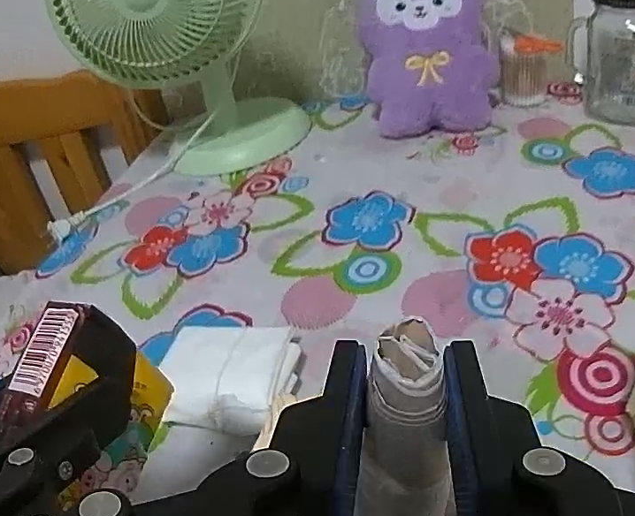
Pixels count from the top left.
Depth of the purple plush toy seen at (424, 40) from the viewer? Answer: 51.4 centimeters
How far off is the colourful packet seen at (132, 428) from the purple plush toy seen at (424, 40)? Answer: 47.5 centimeters
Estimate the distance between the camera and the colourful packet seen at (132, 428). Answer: 16.4 centimeters
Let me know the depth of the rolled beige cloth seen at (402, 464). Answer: 11.1 centimeters
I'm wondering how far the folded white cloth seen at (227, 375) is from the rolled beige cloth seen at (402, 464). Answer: 20.6 centimeters
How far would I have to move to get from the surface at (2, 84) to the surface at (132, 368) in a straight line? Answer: 78.2 centimeters
